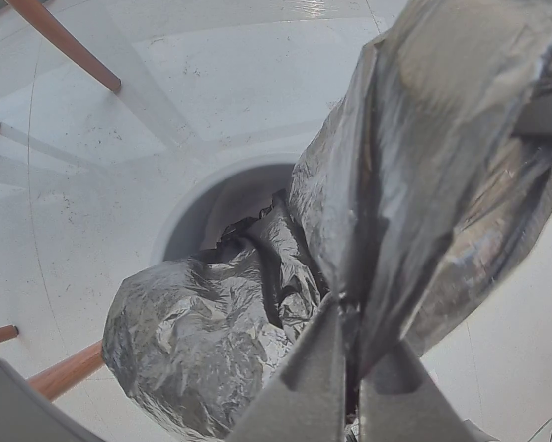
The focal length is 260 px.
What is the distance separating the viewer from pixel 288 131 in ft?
1.473

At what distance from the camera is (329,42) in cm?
44.3

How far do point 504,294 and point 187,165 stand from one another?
0.751 metres

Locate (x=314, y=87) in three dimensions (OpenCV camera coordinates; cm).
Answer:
(6.6, -25.3, 44.7)

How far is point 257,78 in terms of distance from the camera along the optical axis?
0.443m

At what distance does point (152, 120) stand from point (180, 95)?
0.068m

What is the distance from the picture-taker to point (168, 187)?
44.7cm

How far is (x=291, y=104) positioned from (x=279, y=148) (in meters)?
0.089

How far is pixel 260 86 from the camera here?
0.444m

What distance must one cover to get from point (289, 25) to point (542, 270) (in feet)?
2.980

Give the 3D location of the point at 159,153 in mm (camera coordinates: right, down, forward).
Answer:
(-210, -109, 444)

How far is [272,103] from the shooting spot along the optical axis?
446 millimetres

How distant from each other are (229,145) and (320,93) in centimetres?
19.9

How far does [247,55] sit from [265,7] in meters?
0.131

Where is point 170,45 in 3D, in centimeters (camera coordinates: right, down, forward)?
(-22.8, -32.6, 43.4)

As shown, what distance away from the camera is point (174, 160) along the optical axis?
17.52 inches

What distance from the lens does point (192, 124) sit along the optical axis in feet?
1.455

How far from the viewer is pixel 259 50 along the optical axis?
1.443 ft
